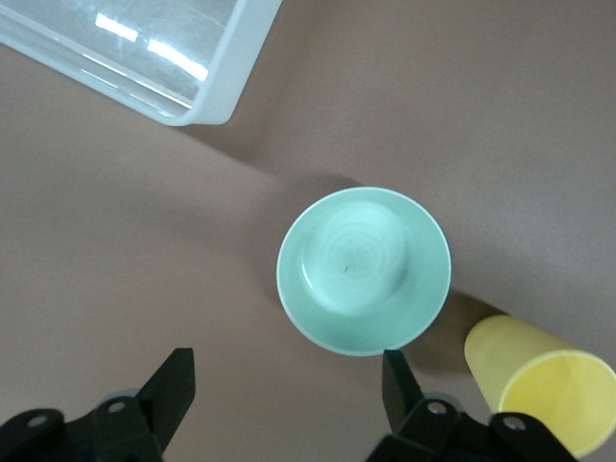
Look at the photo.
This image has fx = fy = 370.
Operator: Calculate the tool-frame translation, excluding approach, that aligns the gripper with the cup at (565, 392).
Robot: right: 19.5 centimetres, down: 6.1 centimetres
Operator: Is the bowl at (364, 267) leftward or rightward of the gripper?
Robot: right
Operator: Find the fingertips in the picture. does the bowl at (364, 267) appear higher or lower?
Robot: higher
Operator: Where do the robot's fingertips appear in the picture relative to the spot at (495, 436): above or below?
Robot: above
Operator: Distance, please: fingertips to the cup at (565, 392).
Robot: 22.7 centimetres
